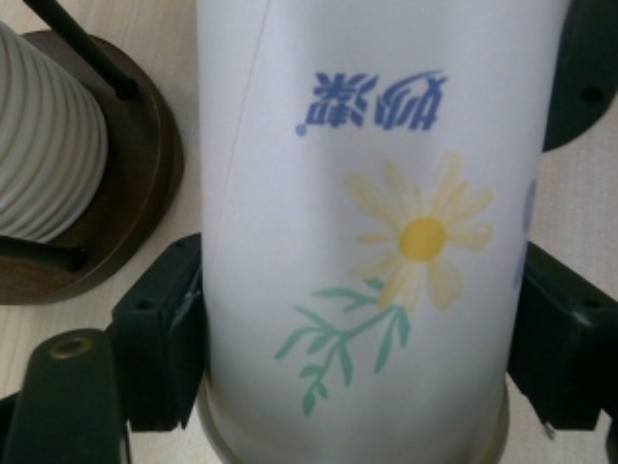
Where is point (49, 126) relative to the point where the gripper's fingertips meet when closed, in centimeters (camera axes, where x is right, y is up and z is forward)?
(-8.6, 3.9, 0.9)

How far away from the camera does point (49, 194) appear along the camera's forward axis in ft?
0.426

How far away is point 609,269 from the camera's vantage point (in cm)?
13.2

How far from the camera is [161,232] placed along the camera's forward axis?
0.154 meters

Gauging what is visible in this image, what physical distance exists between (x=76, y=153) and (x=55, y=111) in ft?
0.049

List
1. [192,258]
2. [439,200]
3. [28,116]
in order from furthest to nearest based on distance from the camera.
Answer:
[28,116] > [192,258] > [439,200]

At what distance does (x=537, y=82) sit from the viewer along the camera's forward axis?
4.8 centimetres

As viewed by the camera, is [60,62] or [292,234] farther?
[60,62]

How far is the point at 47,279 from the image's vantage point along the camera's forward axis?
14.4 cm

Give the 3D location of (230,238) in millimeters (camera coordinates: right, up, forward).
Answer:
(-10, -1, 55)

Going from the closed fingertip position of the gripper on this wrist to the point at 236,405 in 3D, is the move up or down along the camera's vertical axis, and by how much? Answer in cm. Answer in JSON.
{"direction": "down", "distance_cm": 1.9}

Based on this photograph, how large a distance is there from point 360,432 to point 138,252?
12.2 centimetres

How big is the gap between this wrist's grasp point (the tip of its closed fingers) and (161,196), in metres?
0.077

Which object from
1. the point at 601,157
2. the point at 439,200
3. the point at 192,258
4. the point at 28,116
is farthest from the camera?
the point at 601,157

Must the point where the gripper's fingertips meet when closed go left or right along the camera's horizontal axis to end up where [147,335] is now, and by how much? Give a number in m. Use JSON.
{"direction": "left", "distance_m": 0.034}

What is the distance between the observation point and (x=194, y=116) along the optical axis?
0.535 feet

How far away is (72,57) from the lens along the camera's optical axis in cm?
15.9

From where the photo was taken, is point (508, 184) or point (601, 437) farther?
point (601, 437)

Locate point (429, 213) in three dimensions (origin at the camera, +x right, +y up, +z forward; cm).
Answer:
(1.3, 0.2, 4.6)

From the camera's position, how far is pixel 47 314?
153mm

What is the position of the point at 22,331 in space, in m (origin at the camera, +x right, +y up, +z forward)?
(-0.106, -0.037, 0.153)

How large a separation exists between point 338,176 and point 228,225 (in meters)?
0.018

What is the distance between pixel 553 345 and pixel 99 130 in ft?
0.485

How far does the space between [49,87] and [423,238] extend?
126mm

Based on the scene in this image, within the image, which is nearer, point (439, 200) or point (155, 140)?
point (439, 200)

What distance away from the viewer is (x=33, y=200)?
12.6cm
